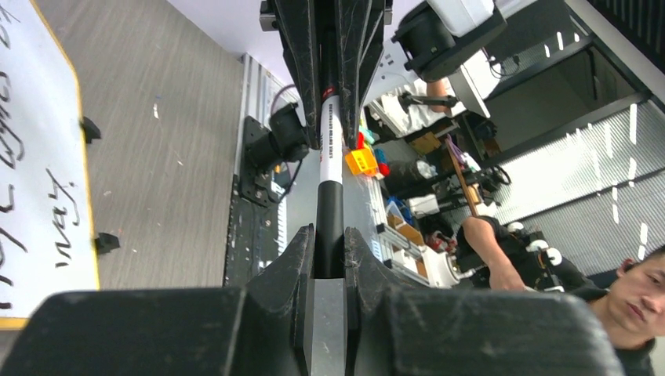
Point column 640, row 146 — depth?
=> 12.2 feet.
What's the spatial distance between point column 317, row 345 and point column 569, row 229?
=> 14.0 feet.
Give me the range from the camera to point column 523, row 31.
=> 3.1 feet.
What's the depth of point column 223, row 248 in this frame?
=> 1.7 feet.
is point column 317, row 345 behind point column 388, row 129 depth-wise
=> No.
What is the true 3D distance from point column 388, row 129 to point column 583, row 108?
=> 12.9 feet.
